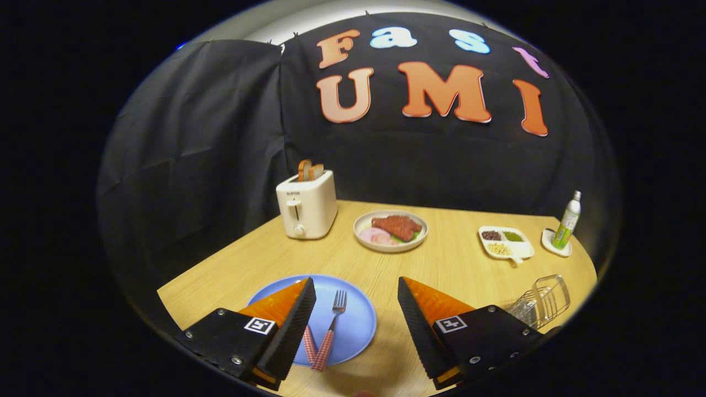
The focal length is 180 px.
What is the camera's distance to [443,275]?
0.306 metres

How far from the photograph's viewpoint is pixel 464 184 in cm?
59.8

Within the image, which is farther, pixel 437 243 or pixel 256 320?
pixel 437 243

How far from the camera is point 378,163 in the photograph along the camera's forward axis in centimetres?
72.4

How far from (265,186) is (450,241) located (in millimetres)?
868

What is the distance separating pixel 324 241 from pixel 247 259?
0.734 feet

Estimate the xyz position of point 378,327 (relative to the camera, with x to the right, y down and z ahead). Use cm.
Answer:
(3.1, 20.8, 20.8)

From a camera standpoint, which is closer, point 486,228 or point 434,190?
point 486,228

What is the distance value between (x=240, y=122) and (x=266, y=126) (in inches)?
6.28

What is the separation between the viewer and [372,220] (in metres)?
0.548

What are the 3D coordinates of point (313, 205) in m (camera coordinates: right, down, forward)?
(-0.115, -0.001, 0.466)

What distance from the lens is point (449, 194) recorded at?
0.639 metres

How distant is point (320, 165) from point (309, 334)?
1.670 ft

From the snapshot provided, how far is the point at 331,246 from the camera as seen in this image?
1.499 ft

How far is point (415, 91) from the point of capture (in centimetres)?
52.9

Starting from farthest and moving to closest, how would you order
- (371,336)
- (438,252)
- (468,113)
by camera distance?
1. (468,113)
2. (438,252)
3. (371,336)

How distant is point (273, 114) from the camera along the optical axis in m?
0.784
